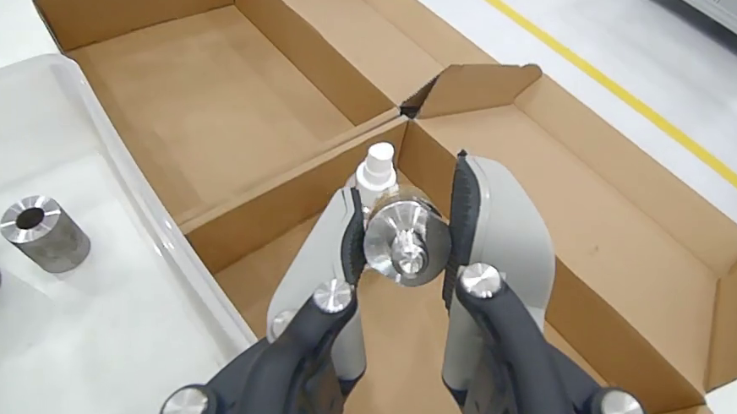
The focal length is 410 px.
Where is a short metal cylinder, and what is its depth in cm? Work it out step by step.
Position in the image: (46, 235)
Edges: (12, 205), (82, 261)
Span in pixels = sqrt((82 - 12)**2 + (261 - 205)**2) = 90 px
Actual span ~ 6.0 cm
Depth = focal length * actual span / span in pixels = 410 * 6.0 / 90 = 27.3 cm
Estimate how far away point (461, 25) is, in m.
1.701
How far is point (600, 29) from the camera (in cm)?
198.0
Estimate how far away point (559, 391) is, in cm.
6.8
